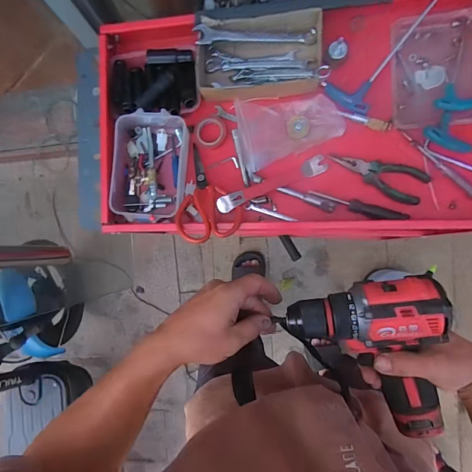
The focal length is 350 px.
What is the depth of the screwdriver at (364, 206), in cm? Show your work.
Edges: (309, 192), (409, 218)
True size across the view ≈ 17.3 cm
Apparent size = √((409 - 309)² + (218 - 192)²) = 103 px
Distance from the camera = focal length × true size / apparent size = 350 × 17.3 / 103 = 58.8 cm
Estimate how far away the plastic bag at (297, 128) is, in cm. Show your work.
Edges: (240, 140), (344, 117)
True size across the view ≈ 17.6 cm
Apparent size = √((344 - 240)² + (140 - 117)²) = 107 px
Distance from the camera = focal length × true size / apparent size = 350 × 17.6 / 107 = 57.6 cm
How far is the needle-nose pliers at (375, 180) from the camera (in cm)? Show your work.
Edges: (329, 157), (430, 181)
True size across the view ≈ 17.1 cm
Apparent size = √((430 - 329)² + (181 - 157)²) = 104 px
Distance from the camera = focal length × true size / apparent size = 350 × 17.1 / 104 = 57.5 cm
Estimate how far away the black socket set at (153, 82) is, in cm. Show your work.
Edges: (110, 82), (196, 82)
True size across the view ≈ 15.2 cm
Apparent size = 196 - 110 = 86 px
Distance from the camera = focal length × true size / apparent size = 350 × 15.2 / 86 = 61.9 cm
